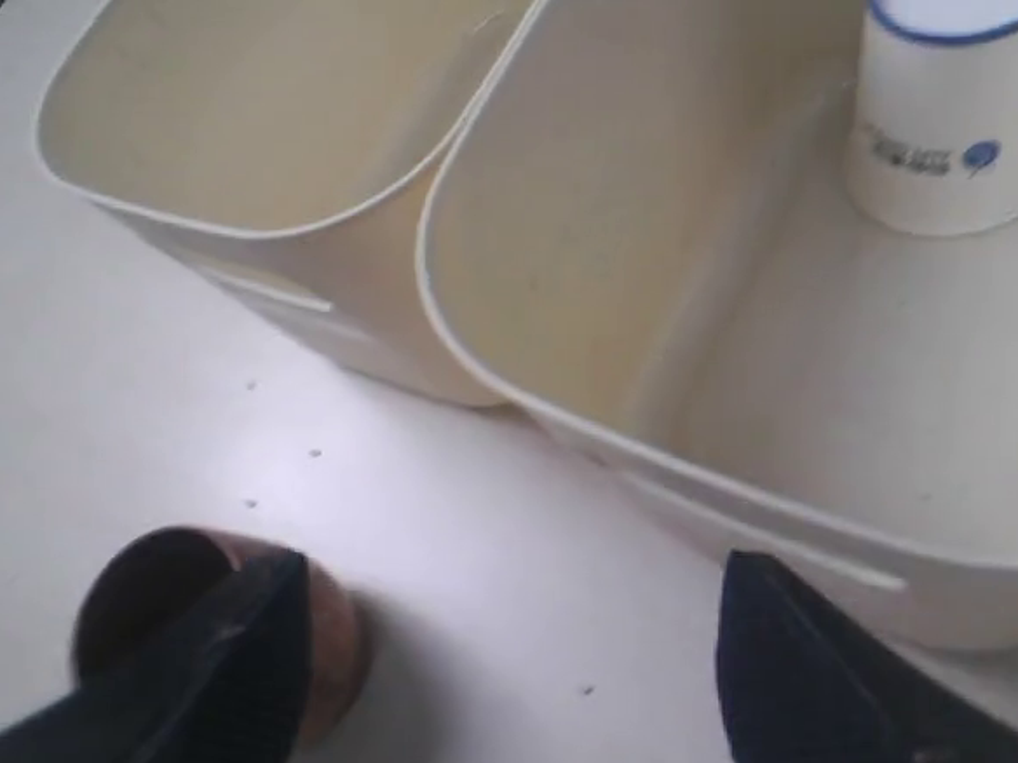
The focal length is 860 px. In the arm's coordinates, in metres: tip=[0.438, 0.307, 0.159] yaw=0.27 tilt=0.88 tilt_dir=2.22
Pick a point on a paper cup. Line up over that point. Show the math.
Paper cup: at (952, 155)
Going straight down, the gripper lands at: (737, 712)
Error right in the picture ≈ 0.090 m
Error up in the picture ≈ 0.166 m
Picture right, in the arm's axes = (cos(yaw), sin(yaw)) = (cos(0.27), sin(0.27)) = (0.964, 0.267)
Picture up, in the arm's axes = (-sin(yaw), cos(yaw)) = (-0.267, 0.964)
Move = error right · picture right + error up · picture up = 0.090 · (0.964, 0.267) + 0.166 · (-0.267, 0.964) = (0.042, 0.184) m
New position = tip + move = (0.438, 0.307) + (0.042, 0.184) = (0.480, 0.491) m
Distance to move = √(0.042² + 0.184²) = 0.189 m
Lined up to begin with (within 0.02 m)? 0.189 ≥ 0.02, so no
